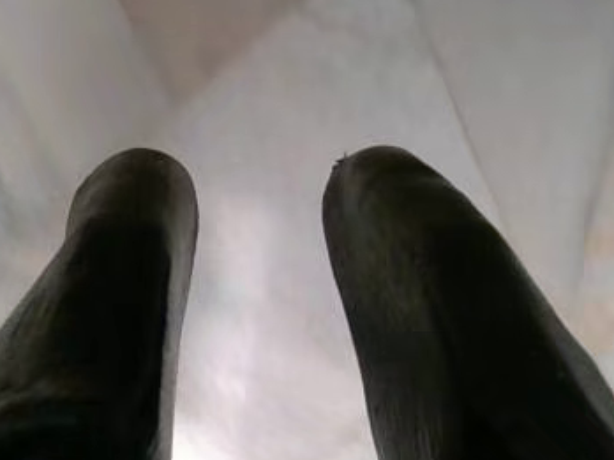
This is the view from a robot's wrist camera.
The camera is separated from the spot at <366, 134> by 64.1 centimetres.
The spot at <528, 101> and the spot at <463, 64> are 6.7 centimetres apart.
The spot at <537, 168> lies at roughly 66.2 centimetres from the camera.
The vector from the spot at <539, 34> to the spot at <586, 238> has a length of 18.7 centimetres.
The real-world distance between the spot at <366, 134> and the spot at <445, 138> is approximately 7.1 centimetres.
